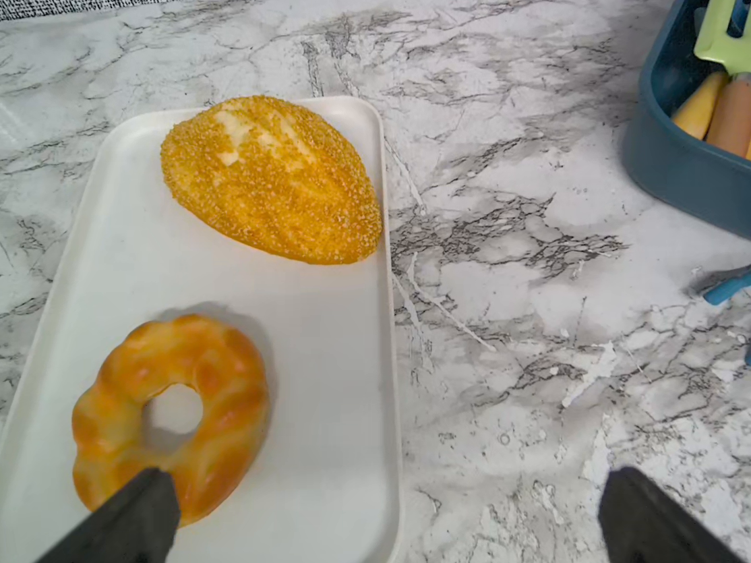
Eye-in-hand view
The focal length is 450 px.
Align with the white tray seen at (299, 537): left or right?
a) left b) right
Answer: a) left
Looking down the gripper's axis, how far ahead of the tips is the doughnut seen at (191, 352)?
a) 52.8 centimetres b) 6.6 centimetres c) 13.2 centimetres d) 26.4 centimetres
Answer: c) 13.2 centimetres
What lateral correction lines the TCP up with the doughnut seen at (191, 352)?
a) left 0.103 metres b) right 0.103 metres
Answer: a) left 0.103 metres
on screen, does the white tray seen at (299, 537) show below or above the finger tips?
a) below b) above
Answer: a) below
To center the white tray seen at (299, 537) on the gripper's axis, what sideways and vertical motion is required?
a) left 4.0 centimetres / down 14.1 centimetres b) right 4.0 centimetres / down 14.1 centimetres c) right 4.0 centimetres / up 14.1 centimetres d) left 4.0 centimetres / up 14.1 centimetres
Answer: a) left 4.0 centimetres / down 14.1 centimetres
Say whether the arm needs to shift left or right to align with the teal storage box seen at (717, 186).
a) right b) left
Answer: a) right
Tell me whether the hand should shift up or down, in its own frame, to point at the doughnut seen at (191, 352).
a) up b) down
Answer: b) down
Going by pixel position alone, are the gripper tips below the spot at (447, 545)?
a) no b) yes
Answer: a) no
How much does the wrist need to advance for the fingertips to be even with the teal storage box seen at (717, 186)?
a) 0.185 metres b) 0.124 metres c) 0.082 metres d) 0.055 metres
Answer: a) 0.185 metres
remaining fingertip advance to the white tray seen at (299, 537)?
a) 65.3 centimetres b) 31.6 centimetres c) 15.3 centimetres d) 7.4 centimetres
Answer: d) 7.4 centimetres
